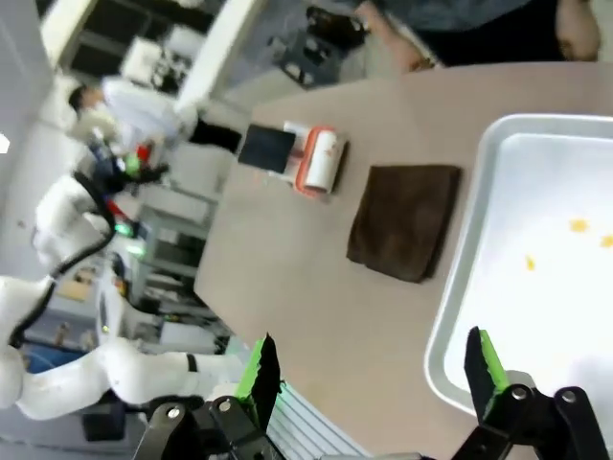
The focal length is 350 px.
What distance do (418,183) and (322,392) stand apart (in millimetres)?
354

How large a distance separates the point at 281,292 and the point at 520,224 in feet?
1.482

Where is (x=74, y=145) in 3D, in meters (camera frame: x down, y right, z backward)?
(-1.460, -3.483, -4.446)

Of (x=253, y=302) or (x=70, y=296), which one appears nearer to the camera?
(x=253, y=302)

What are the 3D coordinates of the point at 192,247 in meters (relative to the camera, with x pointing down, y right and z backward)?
(0.053, -0.796, -2.485)

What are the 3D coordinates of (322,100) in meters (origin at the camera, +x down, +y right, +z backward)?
(-0.312, 0.046, -0.736)

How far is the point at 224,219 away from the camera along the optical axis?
0.959 m

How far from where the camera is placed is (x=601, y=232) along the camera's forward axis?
27.0 centimetres

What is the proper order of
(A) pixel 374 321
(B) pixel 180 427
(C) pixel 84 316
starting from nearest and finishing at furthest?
(B) pixel 180 427
(A) pixel 374 321
(C) pixel 84 316

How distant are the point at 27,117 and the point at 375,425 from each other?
18.131 feet

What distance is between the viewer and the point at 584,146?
0.978 feet

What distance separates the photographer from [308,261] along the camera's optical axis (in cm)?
63.3

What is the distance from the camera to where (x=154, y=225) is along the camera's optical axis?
210.5 centimetres

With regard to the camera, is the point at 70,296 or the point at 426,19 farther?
the point at 70,296

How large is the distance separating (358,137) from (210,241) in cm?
56.7

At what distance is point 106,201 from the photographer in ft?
2.069

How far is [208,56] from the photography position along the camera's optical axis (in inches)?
69.34

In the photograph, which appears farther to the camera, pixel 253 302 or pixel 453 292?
pixel 253 302

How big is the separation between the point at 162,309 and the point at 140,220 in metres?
0.646

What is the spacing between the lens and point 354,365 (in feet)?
1.615

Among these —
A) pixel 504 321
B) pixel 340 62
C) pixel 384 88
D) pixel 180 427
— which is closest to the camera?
pixel 180 427

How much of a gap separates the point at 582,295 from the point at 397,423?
0.920 ft

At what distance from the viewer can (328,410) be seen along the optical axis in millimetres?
504
